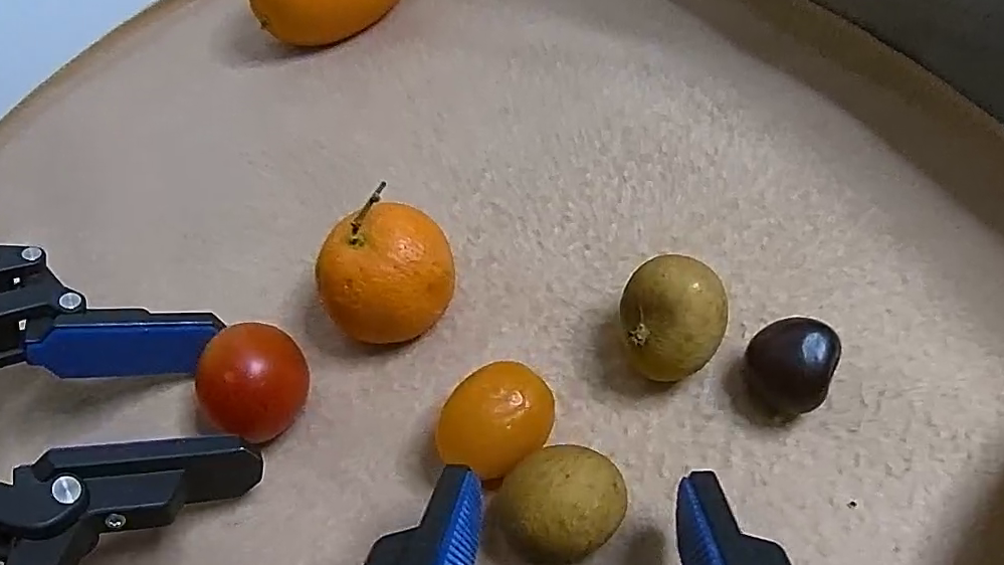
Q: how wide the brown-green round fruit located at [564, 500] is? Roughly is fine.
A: 0.03 m or so.
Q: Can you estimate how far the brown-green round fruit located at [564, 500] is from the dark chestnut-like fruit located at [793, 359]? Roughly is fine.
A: ~0.06 m
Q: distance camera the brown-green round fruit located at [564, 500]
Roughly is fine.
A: That's 0.12 m.
